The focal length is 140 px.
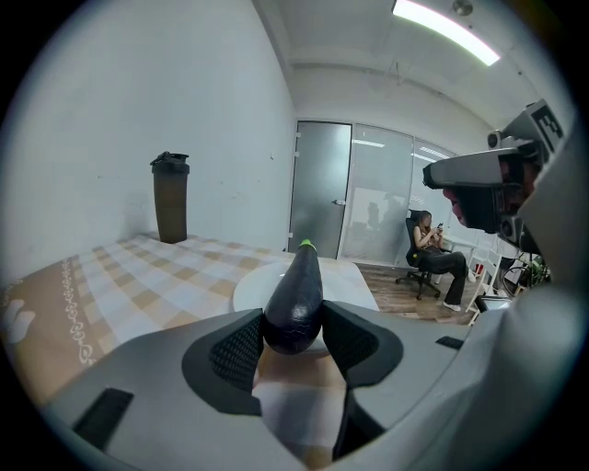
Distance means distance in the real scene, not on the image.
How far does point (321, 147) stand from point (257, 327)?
2.605 meters

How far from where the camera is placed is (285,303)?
0.095 meters

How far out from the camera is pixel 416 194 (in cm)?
199.3

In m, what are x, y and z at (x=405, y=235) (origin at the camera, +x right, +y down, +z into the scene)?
(2.131, -0.011, 2.215)

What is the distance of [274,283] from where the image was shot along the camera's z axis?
185 mm

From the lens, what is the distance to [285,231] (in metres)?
2.444

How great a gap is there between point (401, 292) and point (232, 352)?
90.94 inches

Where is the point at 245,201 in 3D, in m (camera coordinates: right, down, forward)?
(-0.360, -0.253, 0.991)

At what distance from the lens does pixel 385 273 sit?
2.092 metres

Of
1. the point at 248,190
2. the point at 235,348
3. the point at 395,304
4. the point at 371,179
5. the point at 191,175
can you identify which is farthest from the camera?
the point at 371,179

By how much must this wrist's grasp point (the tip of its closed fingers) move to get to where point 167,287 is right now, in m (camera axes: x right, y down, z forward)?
(-0.179, 0.018, 0.034)

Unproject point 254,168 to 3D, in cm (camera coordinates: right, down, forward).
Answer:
(-31.2, -53.9, 102.9)

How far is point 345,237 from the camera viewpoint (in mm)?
2449

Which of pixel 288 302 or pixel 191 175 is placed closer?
pixel 288 302

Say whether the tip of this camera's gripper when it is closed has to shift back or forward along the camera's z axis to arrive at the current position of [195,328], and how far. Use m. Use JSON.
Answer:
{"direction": "back", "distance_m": 0.051}

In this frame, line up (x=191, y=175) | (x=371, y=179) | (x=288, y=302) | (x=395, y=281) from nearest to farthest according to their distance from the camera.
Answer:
(x=288, y=302), (x=191, y=175), (x=395, y=281), (x=371, y=179)

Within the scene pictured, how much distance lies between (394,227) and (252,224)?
245.6cm

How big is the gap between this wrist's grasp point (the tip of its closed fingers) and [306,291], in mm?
12

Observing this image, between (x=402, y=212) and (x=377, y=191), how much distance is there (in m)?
0.634

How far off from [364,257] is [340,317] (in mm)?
2766

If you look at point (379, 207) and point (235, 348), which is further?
point (379, 207)

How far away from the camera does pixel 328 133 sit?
2010 millimetres

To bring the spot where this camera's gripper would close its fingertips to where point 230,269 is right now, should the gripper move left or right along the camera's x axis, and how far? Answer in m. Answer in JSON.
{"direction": "left", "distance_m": 0.112}

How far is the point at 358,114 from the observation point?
178.2cm

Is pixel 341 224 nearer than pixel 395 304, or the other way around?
pixel 395 304

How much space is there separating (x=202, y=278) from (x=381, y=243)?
281.1 centimetres

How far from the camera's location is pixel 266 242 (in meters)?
1.573
